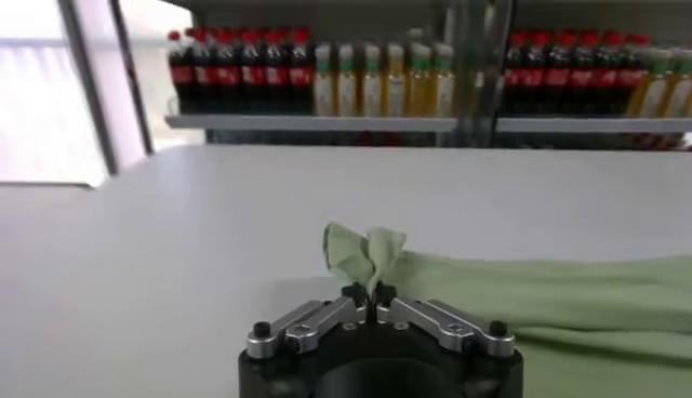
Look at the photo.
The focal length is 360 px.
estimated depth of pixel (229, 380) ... 20.6 centimetres.
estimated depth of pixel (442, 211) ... 39.2 centimetres.
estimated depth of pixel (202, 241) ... 33.4 centimetres.
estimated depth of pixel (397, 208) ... 39.8 centimetres.
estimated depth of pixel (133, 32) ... 157.9 centimetres.
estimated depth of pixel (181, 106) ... 110.9 centimetres.
